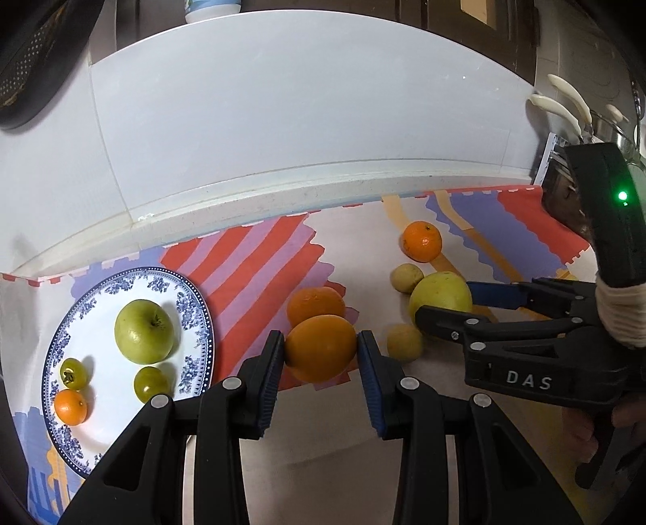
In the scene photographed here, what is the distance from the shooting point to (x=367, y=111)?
23.0 centimetres

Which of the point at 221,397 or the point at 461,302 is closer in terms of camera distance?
the point at 221,397

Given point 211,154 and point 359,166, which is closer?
point 211,154

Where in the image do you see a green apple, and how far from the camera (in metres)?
(144, 331), 0.135 metres

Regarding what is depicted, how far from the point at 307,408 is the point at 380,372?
0.264 ft

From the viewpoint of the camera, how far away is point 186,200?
0.238 meters

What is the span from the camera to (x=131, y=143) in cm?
17.1

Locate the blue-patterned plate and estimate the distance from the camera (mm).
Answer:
(194, 307), 184 mm

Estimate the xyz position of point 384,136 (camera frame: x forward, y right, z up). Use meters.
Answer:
(0.257, 0.078, 0.166)

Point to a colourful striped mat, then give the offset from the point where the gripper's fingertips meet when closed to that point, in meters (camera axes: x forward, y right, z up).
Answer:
[259,263], offset (0.104, -0.059, 0.046)

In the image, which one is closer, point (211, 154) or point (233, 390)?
point (233, 390)

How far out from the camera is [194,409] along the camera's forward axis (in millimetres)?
66

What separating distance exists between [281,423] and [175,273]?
0.547 feet

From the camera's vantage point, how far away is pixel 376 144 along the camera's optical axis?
26.4 centimetres

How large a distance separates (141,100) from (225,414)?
266 mm

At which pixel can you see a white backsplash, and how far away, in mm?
[283, 121], 217 mm

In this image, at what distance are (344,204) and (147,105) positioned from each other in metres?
0.251

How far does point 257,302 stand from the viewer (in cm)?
20.2

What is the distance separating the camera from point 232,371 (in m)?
0.158

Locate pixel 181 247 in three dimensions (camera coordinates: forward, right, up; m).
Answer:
(0.244, -0.154, 0.030)

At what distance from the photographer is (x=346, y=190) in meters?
0.279
